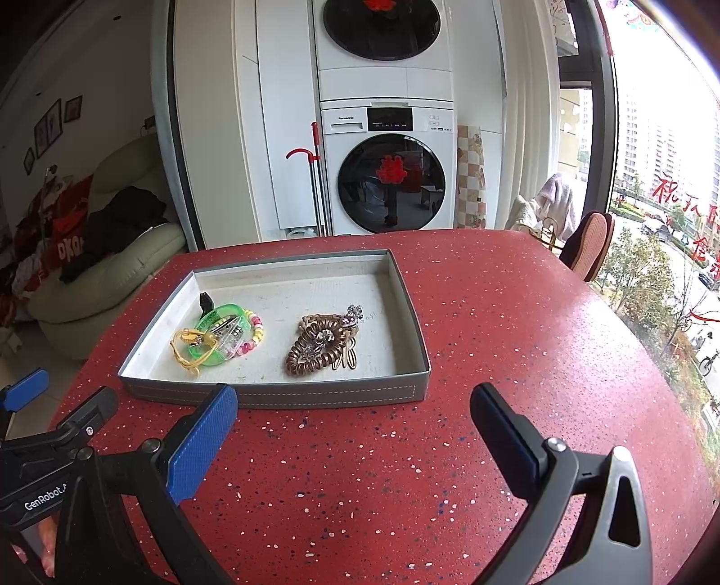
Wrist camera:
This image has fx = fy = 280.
- At which pixel can you see the table, and how far away, in centimetres? Write skip for anything that's not in the picture.
- column 517, row 315, 28.6 cm
- For the log: distance between point column 273, row 193 and point column 198, row 98? Reply in plain English.
- approx 61.6 cm
- Where in the image do you see the tray, and how far from the camera (in centimetres)? Write skip for anything that's not in the picture.
- column 278, row 394, 19.8 cm
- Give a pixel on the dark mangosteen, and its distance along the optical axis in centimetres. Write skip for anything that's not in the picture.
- skip
- Estimate the camera's range to point column 440, row 201. Reply in plain English.
- About 120.9 cm.
- Next, the distance between point column 204, row 435 and the small shiny ornament at column 353, row 315. Reply in plain English. Write skip for anything that's not in the picture.
- I'd say 21.5 cm.
